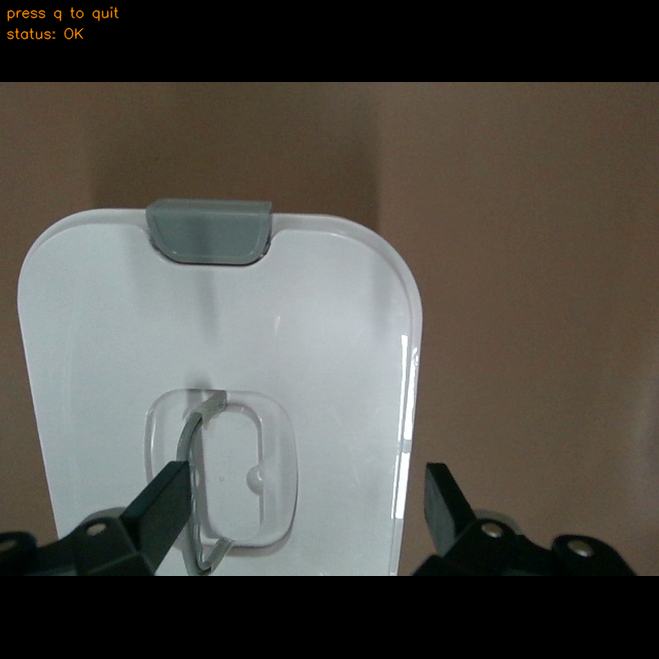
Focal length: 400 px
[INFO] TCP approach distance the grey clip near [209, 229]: 51 mm.
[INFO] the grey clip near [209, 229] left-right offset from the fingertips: Left by 53 mm.
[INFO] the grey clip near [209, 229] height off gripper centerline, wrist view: Up by 112 mm.
